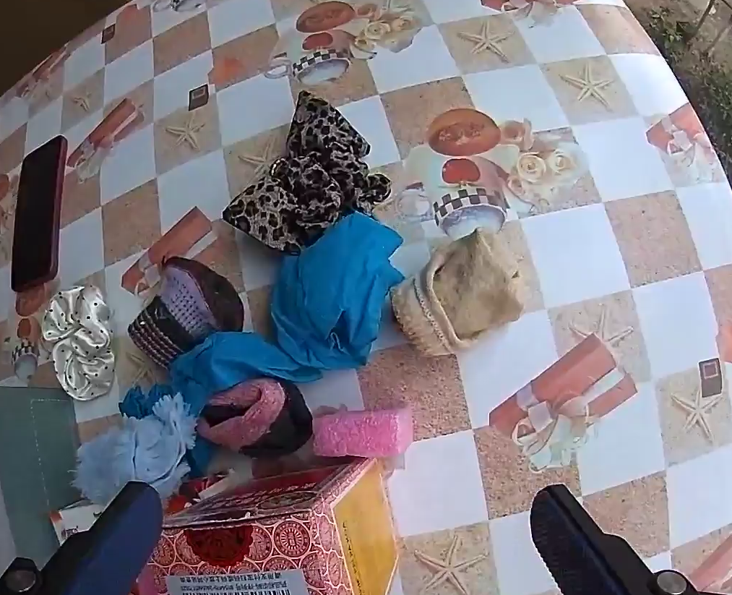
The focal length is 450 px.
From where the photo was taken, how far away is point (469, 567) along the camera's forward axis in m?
0.252

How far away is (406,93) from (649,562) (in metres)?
0.388

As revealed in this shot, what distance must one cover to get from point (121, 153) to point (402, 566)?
0.422 m

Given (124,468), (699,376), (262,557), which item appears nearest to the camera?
(262,557)

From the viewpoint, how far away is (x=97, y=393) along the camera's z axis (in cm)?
31.5

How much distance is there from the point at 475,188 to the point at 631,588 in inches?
10.73

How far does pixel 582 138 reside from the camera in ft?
0.951

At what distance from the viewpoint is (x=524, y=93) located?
303mm

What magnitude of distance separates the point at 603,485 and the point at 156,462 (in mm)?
279

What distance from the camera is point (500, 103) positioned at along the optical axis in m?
0.305

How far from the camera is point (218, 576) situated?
13.4 centimetres

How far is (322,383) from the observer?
292 mm

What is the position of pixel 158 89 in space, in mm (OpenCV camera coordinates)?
(-195, -209, 365)

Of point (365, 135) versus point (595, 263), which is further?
point (365, 135)

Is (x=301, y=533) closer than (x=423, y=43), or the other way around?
(x=301, y=533)

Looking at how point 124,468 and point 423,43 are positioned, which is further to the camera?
point 423,43

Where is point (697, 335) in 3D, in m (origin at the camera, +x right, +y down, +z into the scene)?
(0.234, 0.018, 0.250)

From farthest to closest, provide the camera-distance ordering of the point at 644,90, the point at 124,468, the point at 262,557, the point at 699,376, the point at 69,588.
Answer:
the point at 644,90
the point at 699,376
the point at 124,468
the point at 262,557
the point at 69,588

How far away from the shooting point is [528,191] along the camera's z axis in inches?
11.44

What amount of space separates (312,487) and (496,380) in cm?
14.9

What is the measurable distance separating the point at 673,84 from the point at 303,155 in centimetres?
31.7

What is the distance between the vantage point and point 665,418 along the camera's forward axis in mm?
246

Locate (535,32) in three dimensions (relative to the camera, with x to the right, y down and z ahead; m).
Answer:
(0.143, -0.228, 0.310)
